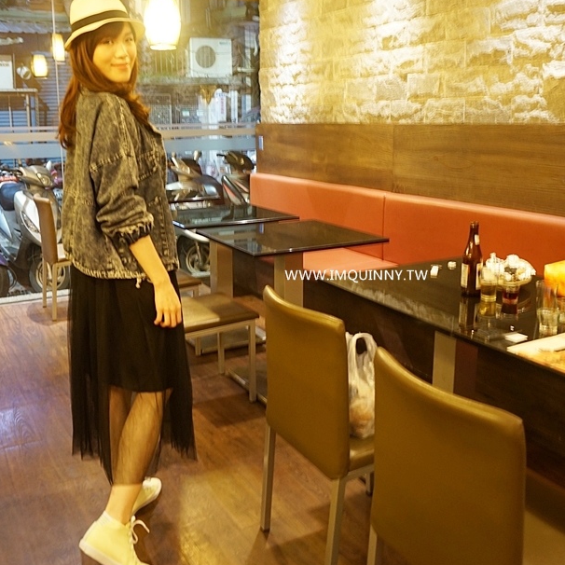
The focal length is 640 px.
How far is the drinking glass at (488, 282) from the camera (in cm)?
206.9
